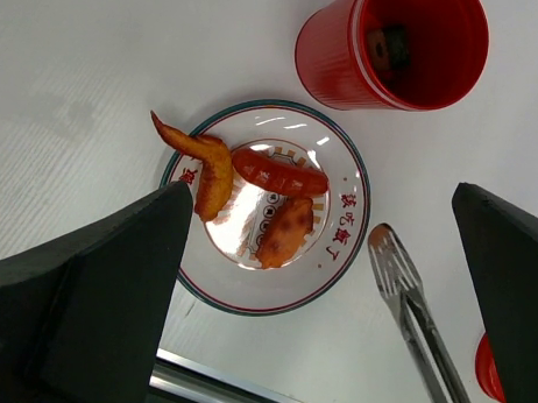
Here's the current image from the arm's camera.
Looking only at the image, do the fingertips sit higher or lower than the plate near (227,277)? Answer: Higher.
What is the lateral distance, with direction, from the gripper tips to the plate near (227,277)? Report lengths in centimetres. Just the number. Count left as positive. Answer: +9.4
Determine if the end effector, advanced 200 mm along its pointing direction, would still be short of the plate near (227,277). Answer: No.
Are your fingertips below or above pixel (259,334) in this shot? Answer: Above.
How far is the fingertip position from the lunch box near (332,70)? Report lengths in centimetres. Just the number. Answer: 22.4
